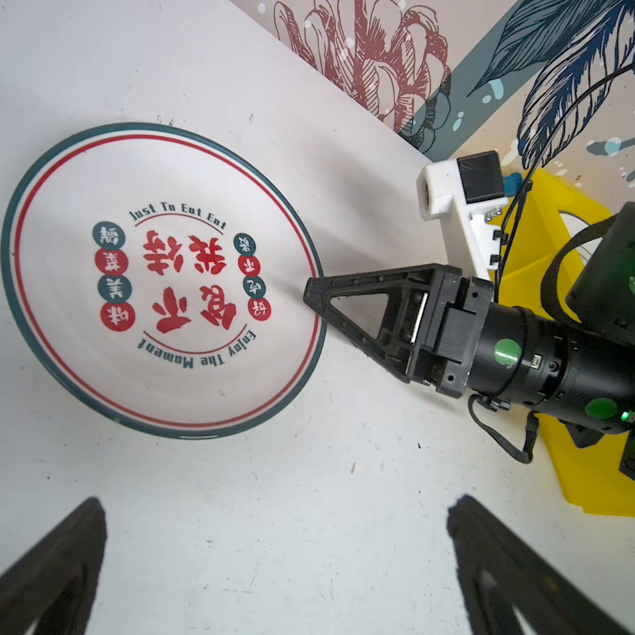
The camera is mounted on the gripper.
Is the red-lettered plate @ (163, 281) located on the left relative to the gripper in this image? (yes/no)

Yes.

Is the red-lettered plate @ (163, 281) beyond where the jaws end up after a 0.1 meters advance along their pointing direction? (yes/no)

Yes.

